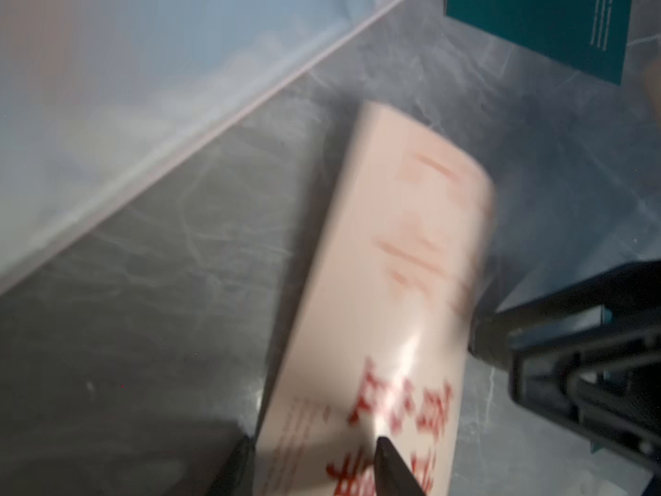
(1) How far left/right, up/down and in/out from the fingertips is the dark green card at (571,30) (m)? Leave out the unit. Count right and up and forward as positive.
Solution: 0.125, 0.119, 0.127
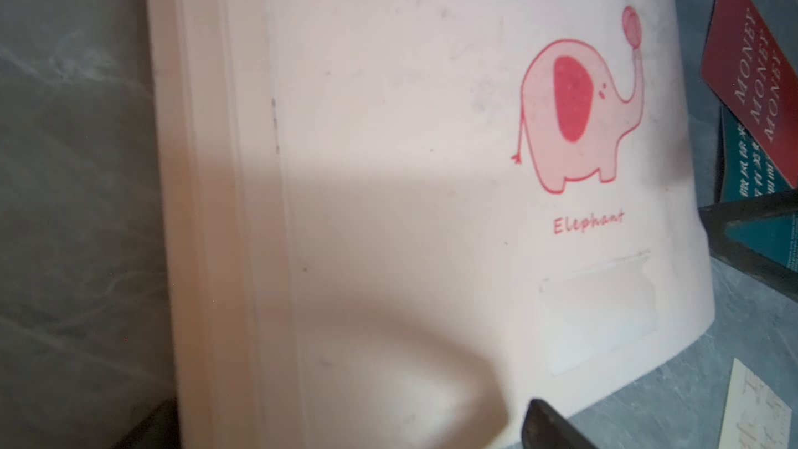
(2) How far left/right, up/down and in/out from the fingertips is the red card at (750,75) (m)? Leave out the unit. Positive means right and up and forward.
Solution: 0.274, 0.049, 0.207
